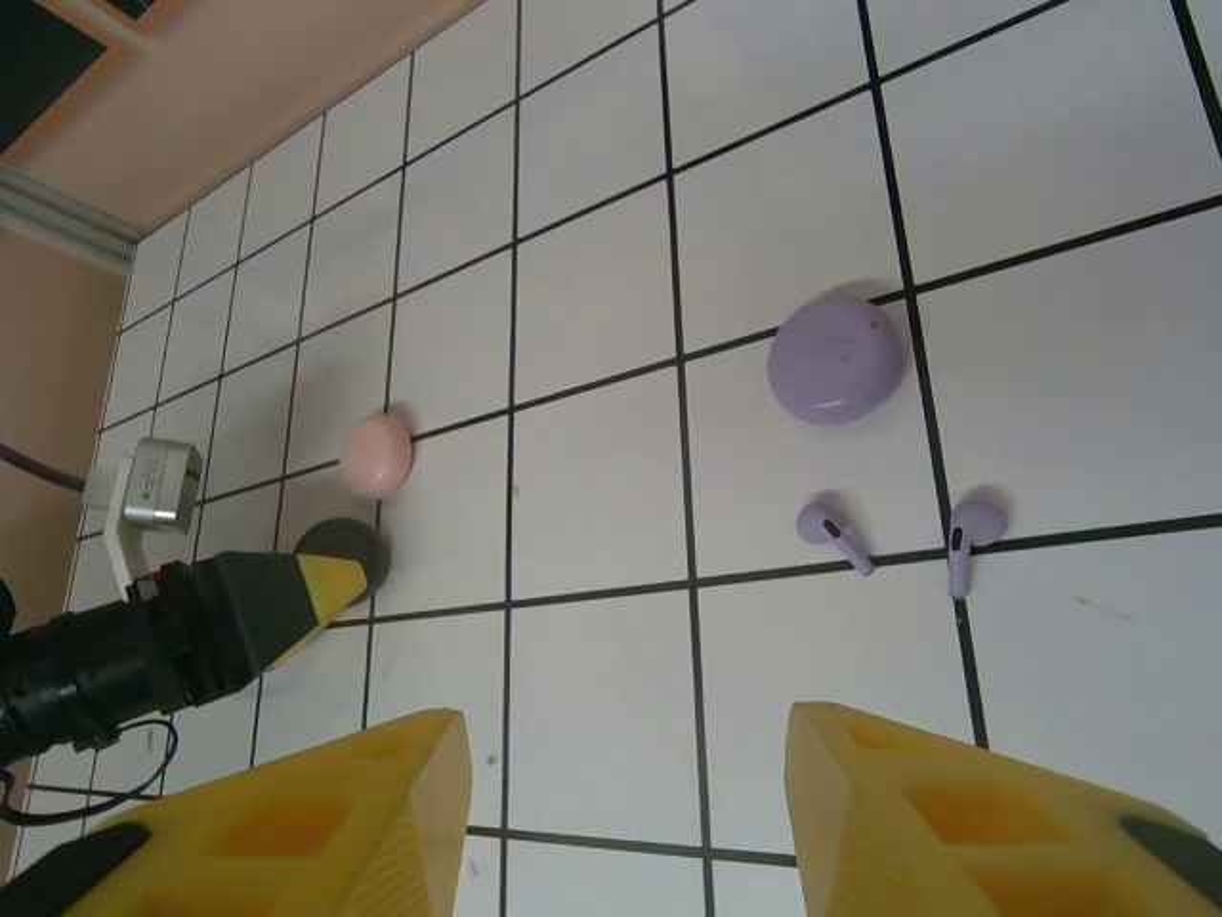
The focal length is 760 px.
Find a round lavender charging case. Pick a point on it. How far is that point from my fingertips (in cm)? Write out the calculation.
Where the fingertips would meet: at (627, 744), depth ~ 9.3 cm
Round lavender charging case: at (833, 358), depth ~ 27.4 cm
Forward = object depth - fingertip depth = 27.4 - 9.3 = 18.1 cm
Right of the fingertips ~ 7.9 cm
Down from the fingertips ~ -7.4 cm
Straight-line distance = sqrt(forward**2 + right**2 + down**2) = sqrt(18.1**2 + 7.9**2 + (-7.4)**2) = 21.1 cm
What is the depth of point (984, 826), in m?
0.070
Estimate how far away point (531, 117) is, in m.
0.439
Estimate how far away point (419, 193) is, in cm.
48.7
